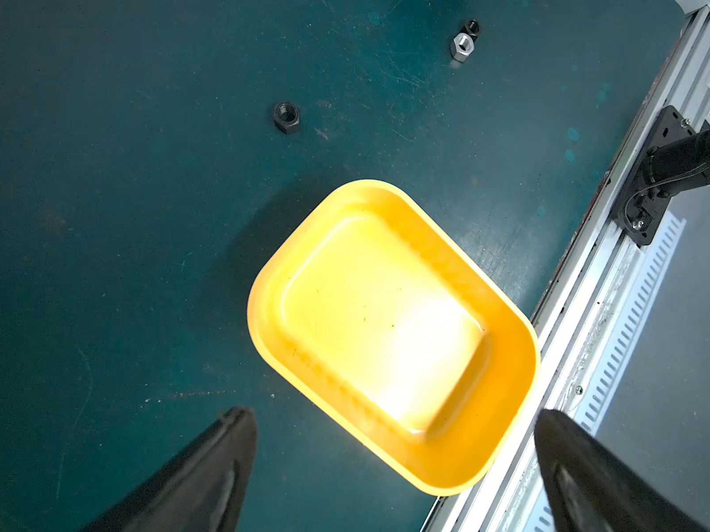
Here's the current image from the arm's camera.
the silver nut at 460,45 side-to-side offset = Right: 8 cm.
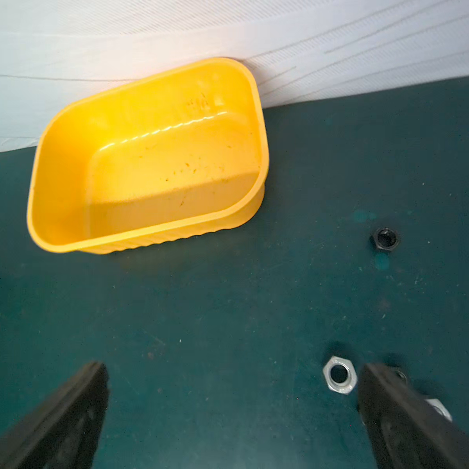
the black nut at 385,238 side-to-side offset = Right: 15 cm.
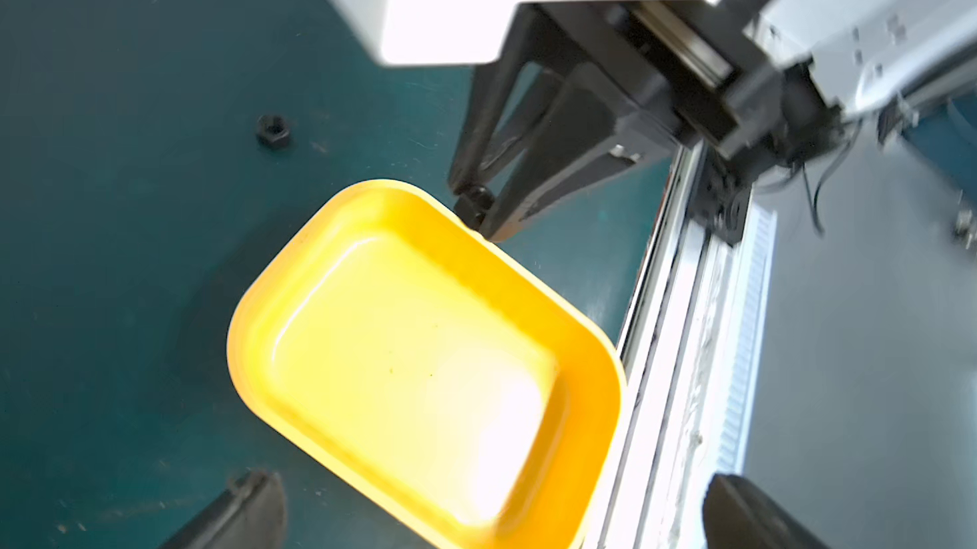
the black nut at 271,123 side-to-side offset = Left: 17 cm.
